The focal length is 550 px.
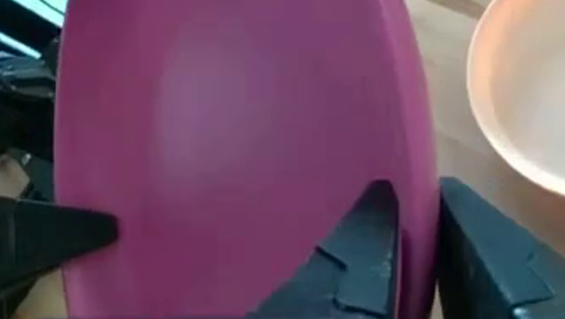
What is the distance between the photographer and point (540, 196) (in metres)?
0.330

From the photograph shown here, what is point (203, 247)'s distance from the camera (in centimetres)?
19.4

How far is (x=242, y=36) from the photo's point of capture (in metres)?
0.165

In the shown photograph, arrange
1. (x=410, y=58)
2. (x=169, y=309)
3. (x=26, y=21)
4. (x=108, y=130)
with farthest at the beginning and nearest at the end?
1. (x=26, y=21)
2. (x=108, y=130)
3. (x=169, y=309)
4. (x=410, y=58)

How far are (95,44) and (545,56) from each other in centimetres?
28.6

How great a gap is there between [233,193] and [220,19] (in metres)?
0.055

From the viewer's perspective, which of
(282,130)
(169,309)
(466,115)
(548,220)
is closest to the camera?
(282,130)

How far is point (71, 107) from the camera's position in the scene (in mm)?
240

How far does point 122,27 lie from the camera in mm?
217

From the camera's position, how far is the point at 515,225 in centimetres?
7.9

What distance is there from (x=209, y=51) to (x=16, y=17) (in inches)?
32.71

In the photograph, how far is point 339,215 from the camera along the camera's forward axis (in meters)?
0.134

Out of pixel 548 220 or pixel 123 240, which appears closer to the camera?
pixel 123 240

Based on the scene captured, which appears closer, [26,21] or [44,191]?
[44,191]

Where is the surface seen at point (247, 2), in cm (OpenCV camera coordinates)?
(-1.0, -4.6, 16.0)

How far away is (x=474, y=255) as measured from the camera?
75 mm

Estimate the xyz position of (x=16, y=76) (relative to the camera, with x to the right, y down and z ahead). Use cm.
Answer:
(-20.9, -6.7, 46.2)

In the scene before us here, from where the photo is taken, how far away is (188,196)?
20.1 centimetres

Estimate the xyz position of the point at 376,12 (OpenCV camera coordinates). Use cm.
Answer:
(1.6, -2.4, 8.8)

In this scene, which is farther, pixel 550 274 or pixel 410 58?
pixel 410 58

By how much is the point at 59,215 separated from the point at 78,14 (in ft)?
0.261

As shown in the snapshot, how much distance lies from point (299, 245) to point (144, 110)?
100 millimetres
